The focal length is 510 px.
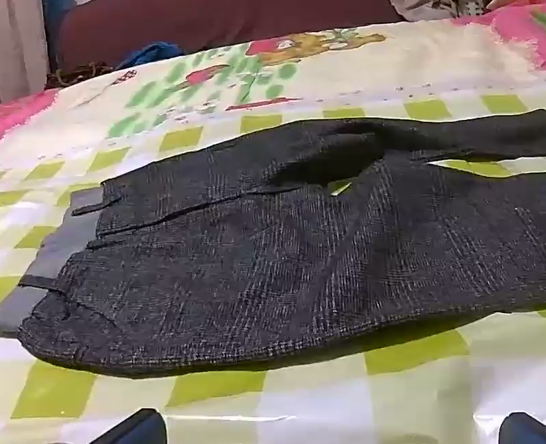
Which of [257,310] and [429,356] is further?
[257,310]

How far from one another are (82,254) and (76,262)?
0.01 metres

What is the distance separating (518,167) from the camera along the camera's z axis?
0.45m

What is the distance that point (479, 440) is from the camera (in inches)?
8.12

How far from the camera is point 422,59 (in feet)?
2.72

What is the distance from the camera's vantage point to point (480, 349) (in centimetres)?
24.5

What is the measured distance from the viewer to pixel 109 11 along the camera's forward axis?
2207 millimetres

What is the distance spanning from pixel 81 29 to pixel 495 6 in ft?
6.20

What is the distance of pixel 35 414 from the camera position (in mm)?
271

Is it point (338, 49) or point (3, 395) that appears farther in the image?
point (338, 49)

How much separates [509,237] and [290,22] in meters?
1.99

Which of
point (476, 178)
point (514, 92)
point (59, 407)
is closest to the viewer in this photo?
point (59, 407)

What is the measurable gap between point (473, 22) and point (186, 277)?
965mm

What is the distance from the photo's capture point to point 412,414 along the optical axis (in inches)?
8.57

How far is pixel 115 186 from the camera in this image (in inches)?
21.98

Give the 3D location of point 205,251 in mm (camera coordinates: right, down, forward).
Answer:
(-54, 22, 401)

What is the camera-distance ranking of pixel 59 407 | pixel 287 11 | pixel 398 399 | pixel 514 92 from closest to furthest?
1. pixel 398 399
2. pixel 59 407
3. pixel 514 92
4. pixel 287 11

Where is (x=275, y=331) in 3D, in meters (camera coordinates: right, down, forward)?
(0.001, 0.064, 0.292)

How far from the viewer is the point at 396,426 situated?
0.702 feet

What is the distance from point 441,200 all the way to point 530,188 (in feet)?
0.26

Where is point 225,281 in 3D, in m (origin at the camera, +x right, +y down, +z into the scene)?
(-0.033, 0.041, 0.356)

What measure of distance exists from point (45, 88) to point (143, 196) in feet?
6.34

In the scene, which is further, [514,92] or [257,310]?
[514,92]
